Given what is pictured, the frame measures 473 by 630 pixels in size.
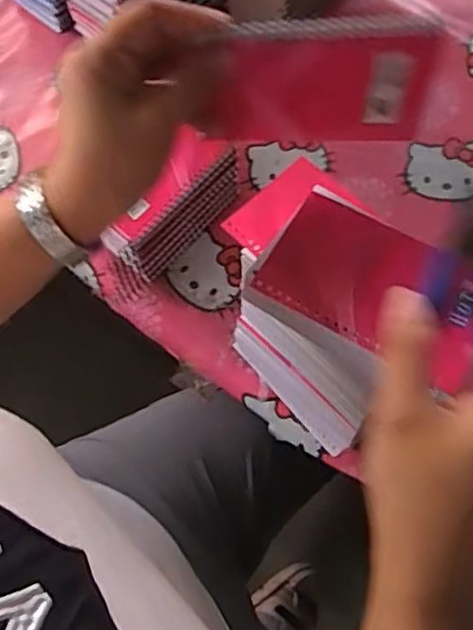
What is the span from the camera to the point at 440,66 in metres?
0.68

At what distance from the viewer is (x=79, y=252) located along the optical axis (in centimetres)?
36.2

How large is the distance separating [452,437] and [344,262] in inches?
6.23

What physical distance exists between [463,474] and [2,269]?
255mm

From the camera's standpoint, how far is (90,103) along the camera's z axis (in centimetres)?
32.0

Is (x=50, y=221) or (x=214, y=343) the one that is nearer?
(x=50, y=221)

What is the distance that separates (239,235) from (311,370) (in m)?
0.13

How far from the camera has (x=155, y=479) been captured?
0.55 m

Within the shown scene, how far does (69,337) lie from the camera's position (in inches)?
52.86

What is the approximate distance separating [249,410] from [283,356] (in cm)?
9.1

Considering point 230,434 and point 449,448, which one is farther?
point 230,434

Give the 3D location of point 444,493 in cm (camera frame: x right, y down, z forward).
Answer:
(8.4, 7.2, 26.1)

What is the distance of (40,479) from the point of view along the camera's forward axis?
289 millimetres

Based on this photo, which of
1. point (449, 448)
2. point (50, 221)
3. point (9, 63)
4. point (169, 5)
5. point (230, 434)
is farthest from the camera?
point (9, 63)

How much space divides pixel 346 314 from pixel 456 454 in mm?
133

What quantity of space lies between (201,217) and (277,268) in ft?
0.76

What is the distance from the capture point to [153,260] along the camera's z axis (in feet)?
1.93

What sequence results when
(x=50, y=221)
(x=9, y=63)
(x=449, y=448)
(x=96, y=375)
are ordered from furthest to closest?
1. (x=96, y=375)
2. (x=9, y=63)
3. (x=50, y=221)
4. (x=449, y=448)

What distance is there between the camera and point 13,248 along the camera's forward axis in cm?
35.0

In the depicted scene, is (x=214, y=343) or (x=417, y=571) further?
(x=214, y=343)

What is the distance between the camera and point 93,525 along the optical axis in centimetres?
28.7

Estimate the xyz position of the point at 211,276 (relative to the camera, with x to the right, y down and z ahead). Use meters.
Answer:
(-0.024, -0.037, 0.608)

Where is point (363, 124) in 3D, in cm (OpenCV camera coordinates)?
(7.7, -11.6, 38.7)
